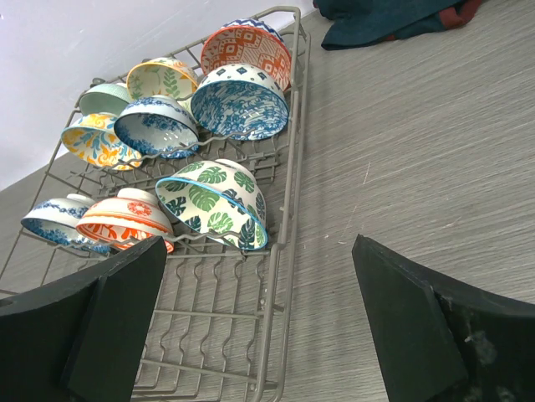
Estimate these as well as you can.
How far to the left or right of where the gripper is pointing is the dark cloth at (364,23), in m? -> 0.136 m right
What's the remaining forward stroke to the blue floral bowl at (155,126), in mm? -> 322 mm
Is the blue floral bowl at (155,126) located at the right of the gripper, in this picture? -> no
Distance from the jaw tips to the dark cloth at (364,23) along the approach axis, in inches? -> 14.8 in
